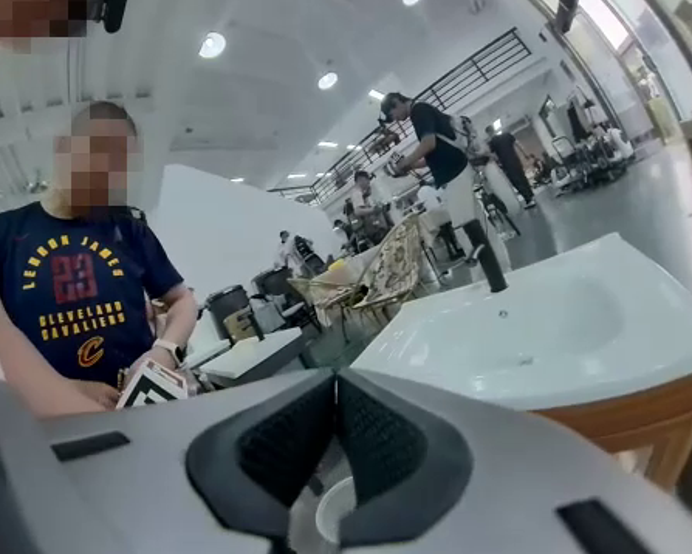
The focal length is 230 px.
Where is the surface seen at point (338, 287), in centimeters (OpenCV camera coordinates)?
(-5.7, 7.6, 175.6)

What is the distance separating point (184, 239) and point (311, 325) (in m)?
2.242

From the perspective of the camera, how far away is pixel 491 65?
3234 mm

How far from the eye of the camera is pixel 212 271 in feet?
10.292

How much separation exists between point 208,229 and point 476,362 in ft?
12.606

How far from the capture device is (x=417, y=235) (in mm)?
964

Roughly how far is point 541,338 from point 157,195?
3.353 metres

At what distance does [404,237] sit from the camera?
0.889 meters

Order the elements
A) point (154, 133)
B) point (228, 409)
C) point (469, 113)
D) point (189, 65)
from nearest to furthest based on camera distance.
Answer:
point (228, 409) → point (189, 65) → point (154, 133) → point (469, 113)

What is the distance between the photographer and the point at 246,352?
4.016 feet

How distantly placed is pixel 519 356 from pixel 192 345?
328.4 cm

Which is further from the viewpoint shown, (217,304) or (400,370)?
(217,304)

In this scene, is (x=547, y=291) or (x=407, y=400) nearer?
(x=407, y=400)

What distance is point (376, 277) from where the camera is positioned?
86.1 centimetres

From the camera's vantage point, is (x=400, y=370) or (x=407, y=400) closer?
(x=407, y=400)

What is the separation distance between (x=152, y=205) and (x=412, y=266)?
3.135 m

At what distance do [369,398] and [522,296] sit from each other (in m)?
0.501

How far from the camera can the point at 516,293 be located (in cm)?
44.5

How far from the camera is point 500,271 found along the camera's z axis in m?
0.476

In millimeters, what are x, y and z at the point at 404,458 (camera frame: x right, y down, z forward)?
(20, 60, 66)

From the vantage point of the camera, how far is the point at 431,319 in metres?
0.562

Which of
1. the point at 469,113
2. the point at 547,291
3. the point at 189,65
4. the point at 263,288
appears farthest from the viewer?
the point at 469,113

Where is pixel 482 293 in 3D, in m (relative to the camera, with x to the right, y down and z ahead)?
(0.325, 0.042, 0.520)
